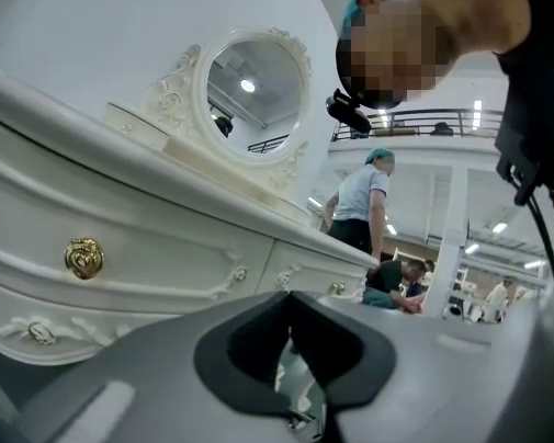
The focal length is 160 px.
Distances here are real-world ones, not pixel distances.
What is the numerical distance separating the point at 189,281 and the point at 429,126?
3.756m

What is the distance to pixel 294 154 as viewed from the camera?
695mm

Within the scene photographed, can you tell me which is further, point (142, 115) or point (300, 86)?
point (300, 86)

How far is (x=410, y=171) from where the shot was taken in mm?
2125

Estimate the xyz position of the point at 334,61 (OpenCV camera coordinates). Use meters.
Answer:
(0.350, -0.995, 0.740)

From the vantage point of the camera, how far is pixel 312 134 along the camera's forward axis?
0.748 meters

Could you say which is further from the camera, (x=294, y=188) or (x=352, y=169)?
(x=352, y=169)

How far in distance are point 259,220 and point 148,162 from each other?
12.0 centimetres

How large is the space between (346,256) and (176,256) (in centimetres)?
30.5

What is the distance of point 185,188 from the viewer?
123mm

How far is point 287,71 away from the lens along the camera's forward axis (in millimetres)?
604

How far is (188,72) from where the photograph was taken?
0.358 meters

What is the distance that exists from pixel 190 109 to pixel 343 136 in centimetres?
348.5

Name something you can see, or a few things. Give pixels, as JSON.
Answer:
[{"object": "table", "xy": [94, 215]}]

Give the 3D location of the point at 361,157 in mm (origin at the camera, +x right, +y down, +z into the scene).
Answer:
(1461, -1104, 2543)

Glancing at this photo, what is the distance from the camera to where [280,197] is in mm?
562

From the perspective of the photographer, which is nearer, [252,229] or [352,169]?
[252,229]

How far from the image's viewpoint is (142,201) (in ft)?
0.364
